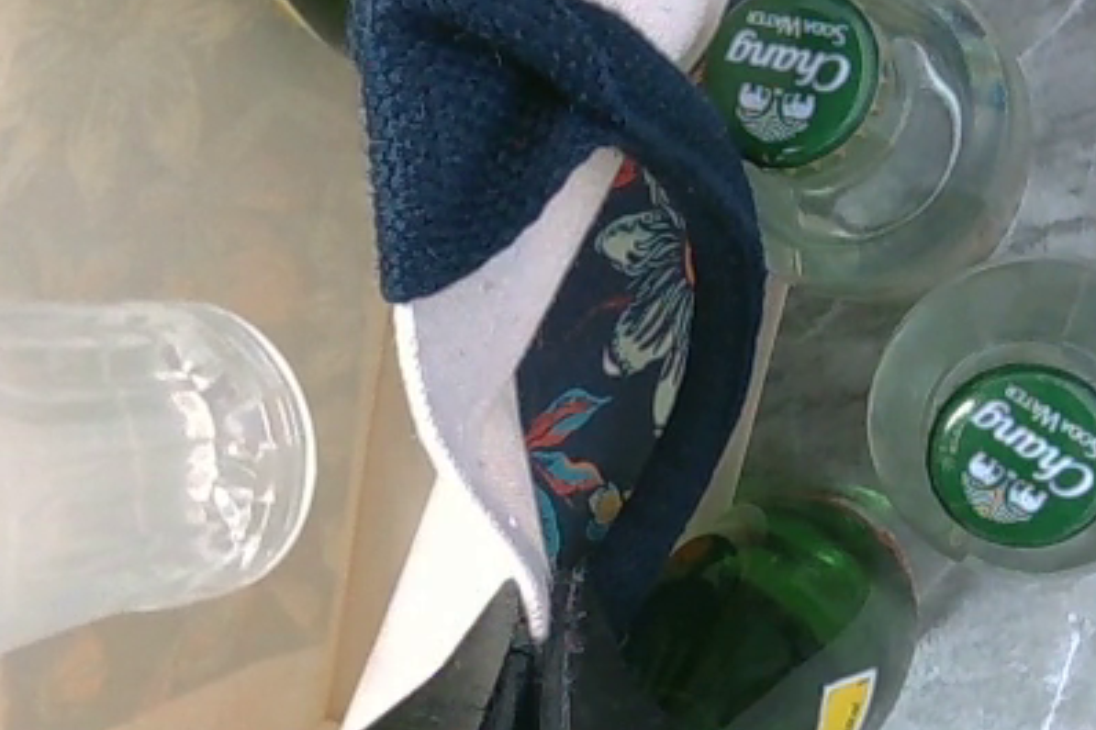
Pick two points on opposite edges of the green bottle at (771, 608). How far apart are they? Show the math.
True size ≈ 6.2 cm
Endpoints: (699, 536), (882, 719)
Size in the image = sqrt((882 - 699)^2 + (719 - 536)^2) = 259 px
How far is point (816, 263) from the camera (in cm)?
20.7
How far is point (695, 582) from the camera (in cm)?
25.4
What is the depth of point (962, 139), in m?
0.20
